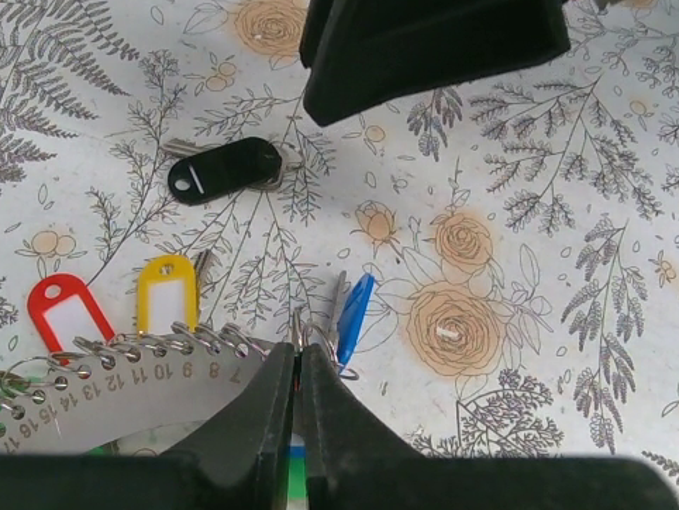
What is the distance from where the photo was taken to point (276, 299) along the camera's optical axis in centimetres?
21.3

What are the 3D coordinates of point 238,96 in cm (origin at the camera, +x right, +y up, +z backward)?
(-4.6, 7.2, -25.2)

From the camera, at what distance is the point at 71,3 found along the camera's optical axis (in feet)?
0.845

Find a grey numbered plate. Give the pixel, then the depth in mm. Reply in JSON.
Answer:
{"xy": [123, 390], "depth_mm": 153}

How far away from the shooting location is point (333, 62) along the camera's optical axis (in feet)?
0.549

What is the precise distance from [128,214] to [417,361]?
0.128 m

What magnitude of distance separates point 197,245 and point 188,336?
6.9cm

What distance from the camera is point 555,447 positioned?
8.20 inches

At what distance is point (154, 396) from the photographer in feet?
0.502

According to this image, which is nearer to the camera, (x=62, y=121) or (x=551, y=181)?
(x=62, y=121)

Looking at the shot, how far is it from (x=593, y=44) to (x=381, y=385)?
23.3cm

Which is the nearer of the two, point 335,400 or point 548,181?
point 335,400

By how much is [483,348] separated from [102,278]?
152mm

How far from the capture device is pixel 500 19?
155mm

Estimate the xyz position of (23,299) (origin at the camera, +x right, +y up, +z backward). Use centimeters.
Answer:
(-11.6, -1.6, -19.3)

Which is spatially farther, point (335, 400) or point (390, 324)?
point (390, 324)

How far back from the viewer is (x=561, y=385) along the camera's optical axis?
22.0 cm

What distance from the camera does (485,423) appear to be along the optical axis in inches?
8.16
